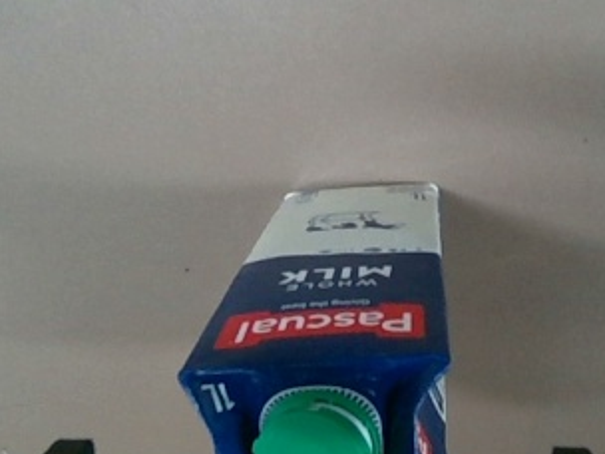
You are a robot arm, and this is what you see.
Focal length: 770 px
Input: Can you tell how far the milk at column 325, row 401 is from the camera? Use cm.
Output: Along the camera's viewing axis, the milk at column 325, row 401 is 18.6 centimeters out.
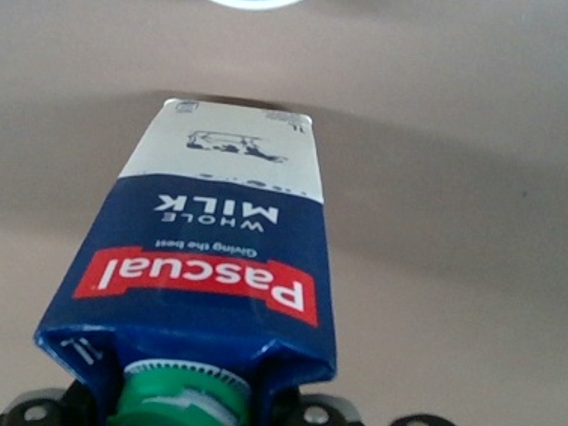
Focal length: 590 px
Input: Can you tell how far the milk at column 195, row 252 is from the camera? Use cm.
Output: Along the camera's viewing axis, the milk at column 195, row 252 is 13.7 centimeters out.
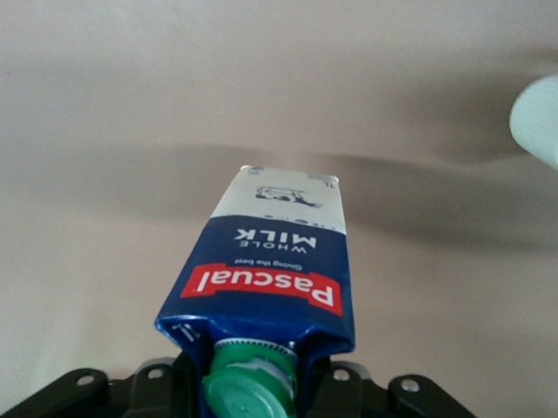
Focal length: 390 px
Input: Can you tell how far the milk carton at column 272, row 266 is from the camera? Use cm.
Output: Along the camera's viewing axis, the milk carton at column 272, row 266 is 14.0 centimeters out.
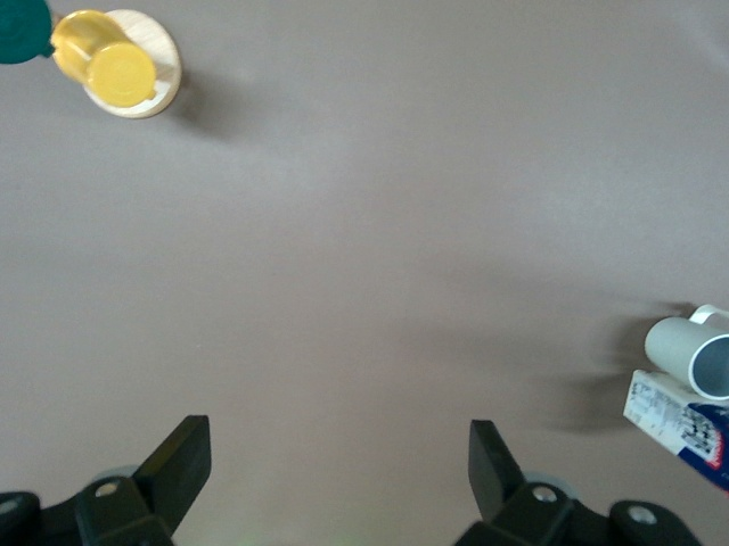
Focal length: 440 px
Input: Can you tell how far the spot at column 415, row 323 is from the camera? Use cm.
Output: Along the camera's viewing axis, the spot at column 415, row 323 is 62.4 centimeters out.
